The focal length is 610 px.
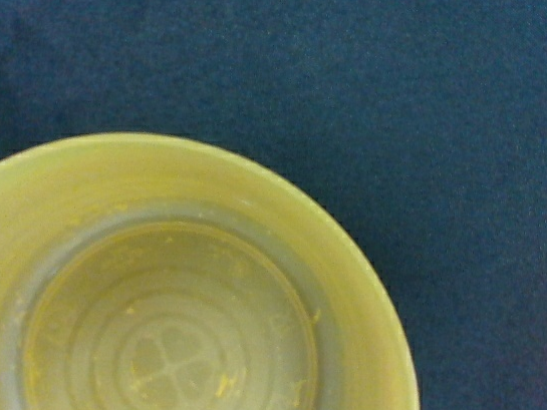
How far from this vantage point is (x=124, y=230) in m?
0.170

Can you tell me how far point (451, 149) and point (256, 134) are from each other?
6.0cm

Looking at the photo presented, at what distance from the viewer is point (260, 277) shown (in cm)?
17.2

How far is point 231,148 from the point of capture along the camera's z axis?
0.188 meters

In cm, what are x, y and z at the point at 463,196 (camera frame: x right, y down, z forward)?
(5.8, -0.2, 18.6)

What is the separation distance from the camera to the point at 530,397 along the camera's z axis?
0.606ft

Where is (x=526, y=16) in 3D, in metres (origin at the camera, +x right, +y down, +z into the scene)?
(0.076, -0.057, 0.186)

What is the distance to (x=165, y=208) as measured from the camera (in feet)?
0.547

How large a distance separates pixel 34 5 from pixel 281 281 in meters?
0.113

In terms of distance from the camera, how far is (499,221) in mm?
186

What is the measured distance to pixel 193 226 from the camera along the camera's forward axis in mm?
171

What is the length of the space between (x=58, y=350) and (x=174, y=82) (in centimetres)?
8.5

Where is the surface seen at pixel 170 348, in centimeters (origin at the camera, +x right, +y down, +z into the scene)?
(-2.9, 4.1, 17.3)

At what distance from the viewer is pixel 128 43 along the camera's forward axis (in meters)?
0.189

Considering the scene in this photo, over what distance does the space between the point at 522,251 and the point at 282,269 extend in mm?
75

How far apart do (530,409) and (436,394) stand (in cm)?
2.9

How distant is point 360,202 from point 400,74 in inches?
1.61

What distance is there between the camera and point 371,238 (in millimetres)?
186
